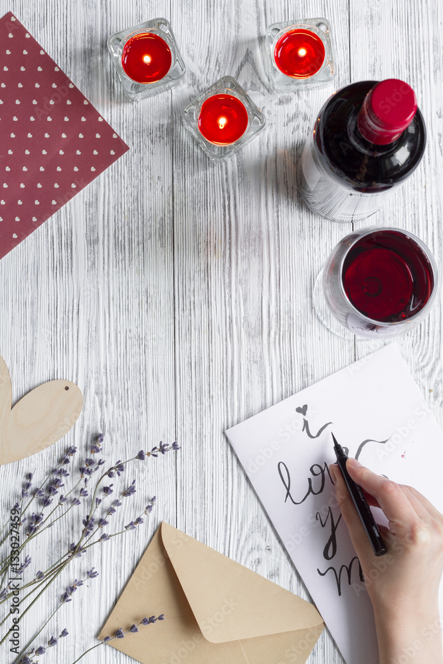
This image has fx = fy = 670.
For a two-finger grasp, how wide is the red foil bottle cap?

about 31 millimeters

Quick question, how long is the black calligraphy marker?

about 104 millimeters

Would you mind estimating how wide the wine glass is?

about 83 millimeters

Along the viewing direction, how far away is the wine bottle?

about 442 millimeters

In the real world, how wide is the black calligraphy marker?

about 9 millimeters

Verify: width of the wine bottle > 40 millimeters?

yes

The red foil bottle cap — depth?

about 401 millimeters

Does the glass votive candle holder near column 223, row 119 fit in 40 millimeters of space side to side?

no

